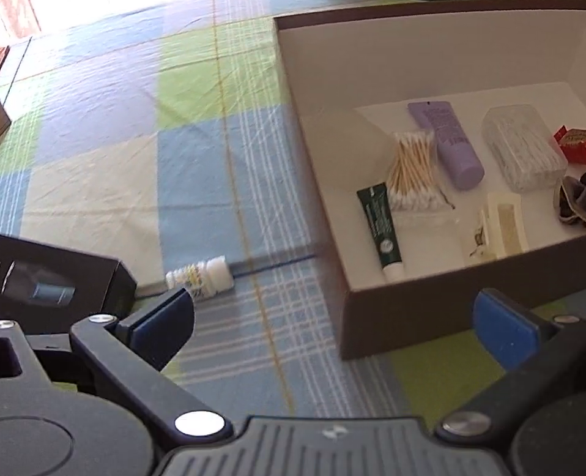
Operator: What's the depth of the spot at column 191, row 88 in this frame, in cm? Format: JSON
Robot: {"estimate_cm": 46.8}
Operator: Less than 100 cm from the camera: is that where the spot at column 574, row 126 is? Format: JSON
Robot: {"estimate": true}
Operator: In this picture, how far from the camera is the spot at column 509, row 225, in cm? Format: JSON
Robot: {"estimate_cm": 32.6}
